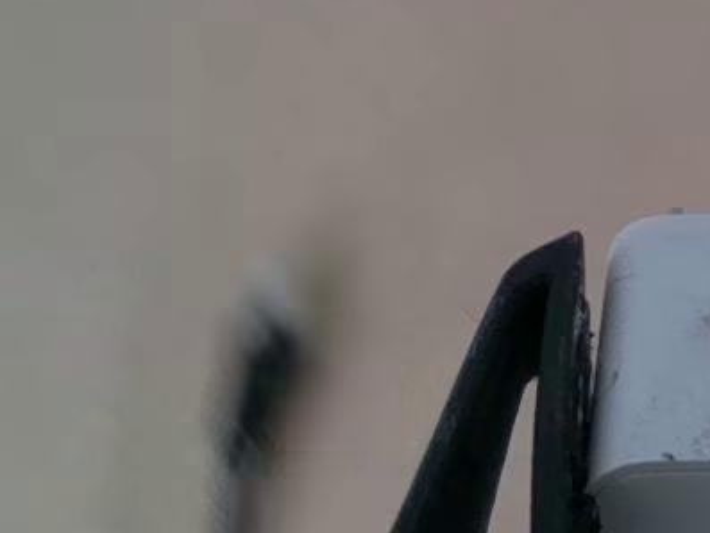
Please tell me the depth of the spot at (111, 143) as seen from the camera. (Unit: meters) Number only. 0.308
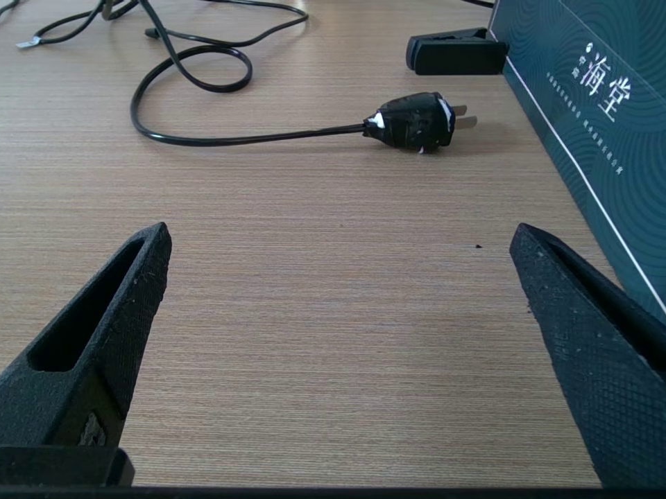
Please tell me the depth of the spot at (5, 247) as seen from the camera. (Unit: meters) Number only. 0.183
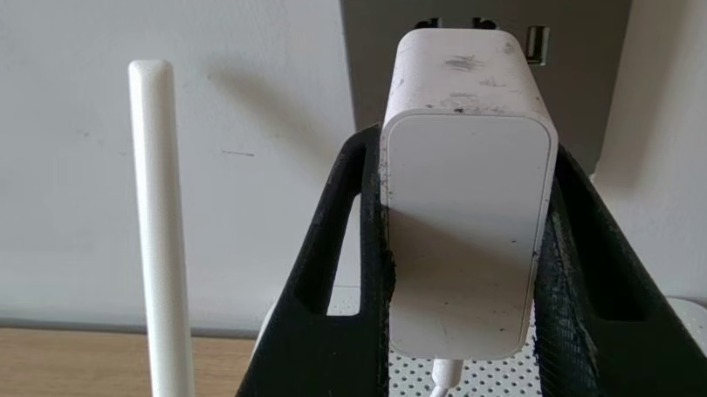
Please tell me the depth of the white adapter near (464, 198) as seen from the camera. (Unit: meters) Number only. 0.099
